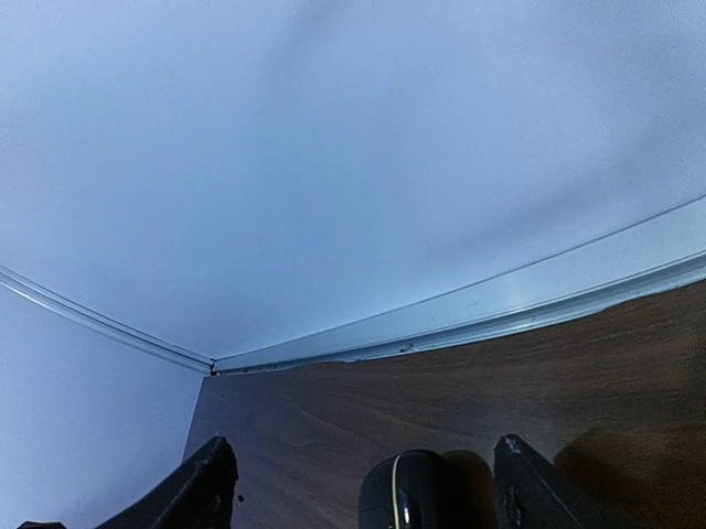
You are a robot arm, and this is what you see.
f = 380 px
Find the distance between pixel 439,367 and the camera.
about 15.6 centimeters

Which one's nearer, pixel 455,320 or pixel 542,186?
pixel 542,186

Along the viewing direction, how far away is pixel 196,384?
about 67.6 centimeters

Between pixel 196,384 and pixel 542,186, how far is it?
about 73.6 centimeters

how far past pixel 624,447 is pixel 343,161, depth-wise
about 4.4 centimeters

From the camera, how far is pixel 603,292?
about 10.6 centimeters

